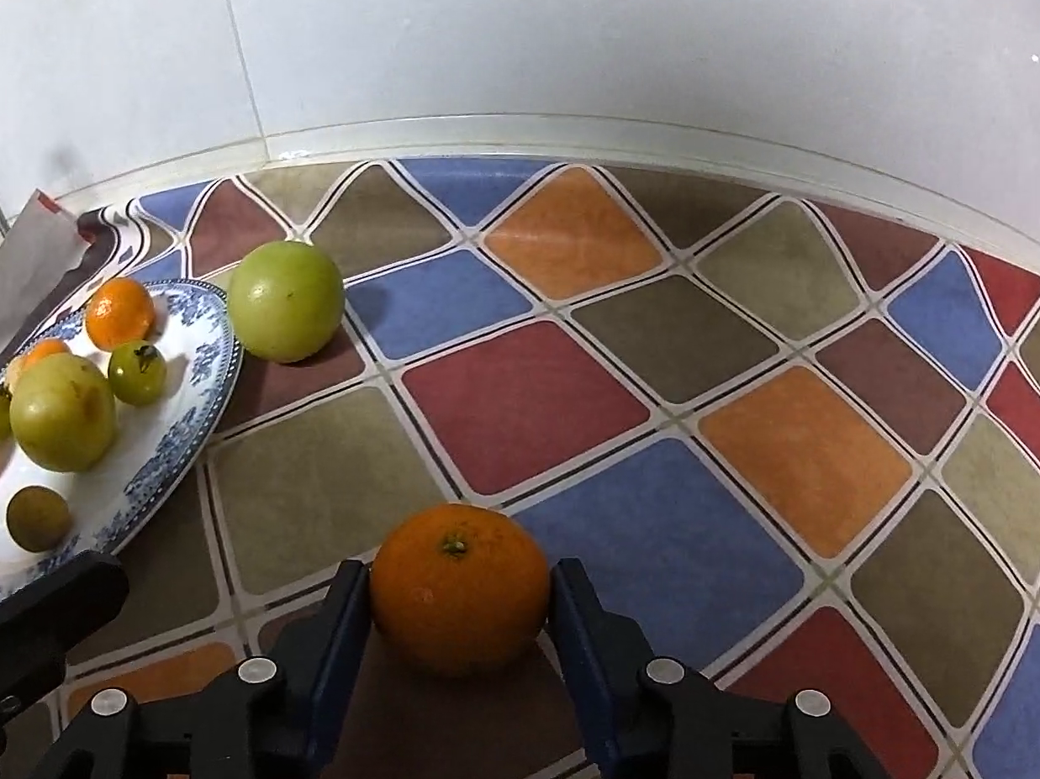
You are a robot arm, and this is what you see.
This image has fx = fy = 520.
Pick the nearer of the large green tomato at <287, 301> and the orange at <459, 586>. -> The orange
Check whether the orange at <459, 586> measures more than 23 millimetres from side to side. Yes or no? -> Yes
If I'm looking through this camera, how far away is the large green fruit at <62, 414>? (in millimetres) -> 154 millimetres
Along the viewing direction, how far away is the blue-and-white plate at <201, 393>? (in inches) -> 7.4 inches
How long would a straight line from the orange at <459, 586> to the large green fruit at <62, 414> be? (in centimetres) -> 16.3 centimetres
